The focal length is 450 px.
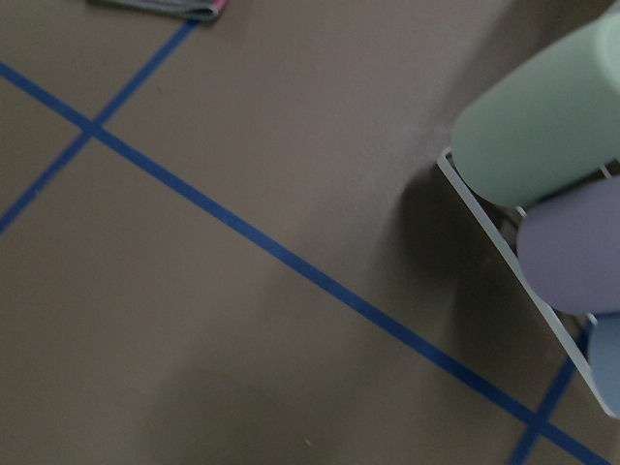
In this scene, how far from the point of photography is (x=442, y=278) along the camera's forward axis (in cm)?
32.8

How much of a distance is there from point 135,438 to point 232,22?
0.33 metres

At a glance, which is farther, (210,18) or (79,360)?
(210,18)

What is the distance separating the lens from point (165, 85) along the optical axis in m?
0.36

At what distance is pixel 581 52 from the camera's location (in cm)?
20.7

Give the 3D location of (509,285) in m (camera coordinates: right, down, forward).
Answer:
(0.146, 0.040, 0.329)

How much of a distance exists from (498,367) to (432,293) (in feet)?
0.22

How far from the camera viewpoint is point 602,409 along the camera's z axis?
31.0cm

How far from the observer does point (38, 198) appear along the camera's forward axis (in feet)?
1.10

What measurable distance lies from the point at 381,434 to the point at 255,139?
0.23 m

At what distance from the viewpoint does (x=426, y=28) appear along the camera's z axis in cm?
38.0

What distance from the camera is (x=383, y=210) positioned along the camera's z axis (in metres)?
0.34

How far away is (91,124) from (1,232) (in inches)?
4.09

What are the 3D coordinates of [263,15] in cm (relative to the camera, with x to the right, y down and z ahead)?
(-4.0, -18.4, 38.0)

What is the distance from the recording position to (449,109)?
0.36m

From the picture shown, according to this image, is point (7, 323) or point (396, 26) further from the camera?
point (396, 26)

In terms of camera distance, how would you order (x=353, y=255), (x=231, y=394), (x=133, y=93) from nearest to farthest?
(x=231, y=394) < (x=353, y=255) < (x=133, y=93)

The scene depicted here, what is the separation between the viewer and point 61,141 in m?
0.35

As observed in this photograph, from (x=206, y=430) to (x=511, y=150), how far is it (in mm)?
260

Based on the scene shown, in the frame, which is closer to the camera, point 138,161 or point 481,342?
point 481,342

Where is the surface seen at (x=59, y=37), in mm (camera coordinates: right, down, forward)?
(-208, -161, 370)

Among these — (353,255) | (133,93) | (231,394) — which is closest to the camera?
(231,394)

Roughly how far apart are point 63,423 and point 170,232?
0.15 meters
